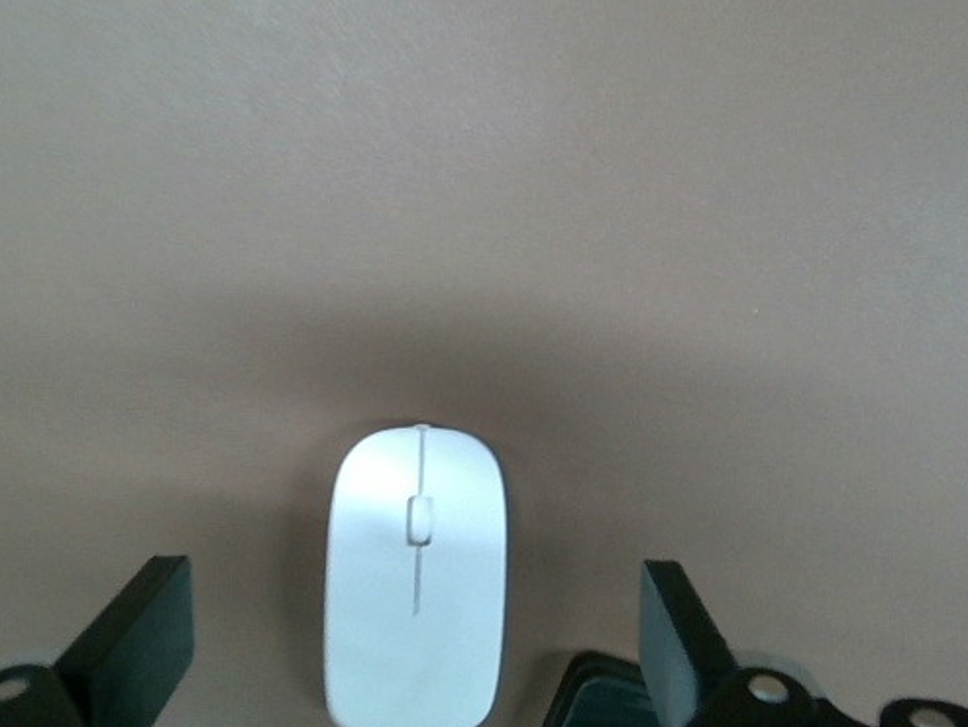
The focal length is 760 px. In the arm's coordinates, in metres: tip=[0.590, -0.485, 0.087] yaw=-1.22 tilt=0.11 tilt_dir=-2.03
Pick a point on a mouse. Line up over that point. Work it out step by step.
Mouse: pixel (417, 517)
Spot straight below the gripper: (413, 434)
Gap right in the picture ≈ -0.001 m
Gap up in the picture ≈ -0.025 m
Picture right, in the arm's axes = (cos(yaw), sin(yaw)) = (cos(-1.22), sin(-1.22)) = (0.344, -0.939)
Picture up, in the arm's axes = (-sin(yaw), cos(yaw)) = (0.939, 0.344)
Move = gap right · picture right + gap up · picture up = -0.001 · (0.344, -0.939) + (-0.025) · (0.939, 0.344) = (-0.024, -0.008) m
Goal = tip + move = (0.590, -0.485) + (-0.024, -0.008) = (0.566, -0.493) m
Distance to move = √((-0.024)² + (-0.008)²) = 0.025 m
Lined up already (within 0.02 m)? 0.025 ≥ 0.02, so no
